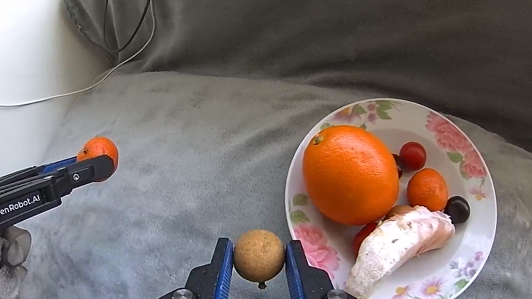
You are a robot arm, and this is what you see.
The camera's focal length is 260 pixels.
### In camera depth, does carrying the red cherry tomato located at (413, 154) to the small brown longan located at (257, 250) take it farther from the lens or closer to the lens?
a) farther
b) closer
b

### Robot gripper fingers open to 4 centimetres: is the small brown longan too wide to fit between them?
a) Yes
b) No
b

### Toward the small brown longan located at (257, 250), how far does the floral plate located at (432, 279) need to go in each camera direction: left/right, up/down, forward/back?
a) left by 12.6 centimetres, up by 3.9 centimetres, back by 3.0 centimetres
b) left by 12.6 centimetres, down by 3.9 centimetres, back by 3.0 centimetres
c) right by 12.6 centimetres, up by 3.9 centimetres, back by 3.0 centimetres
d) right by 12.6 centimetres, down by 3.9 centimetres, back by 3.0 centimetres
a

### With the small brown longan as the goal, is the required motion of the red cherry tomato located at (413, 154) to the left or to the right in the image?
a) right
b) left
b

### Which way in the image, up or down, should the robot move the small brown longan to put it at the red cherry tomato located at (413, 154)?
a) down
b) up
b

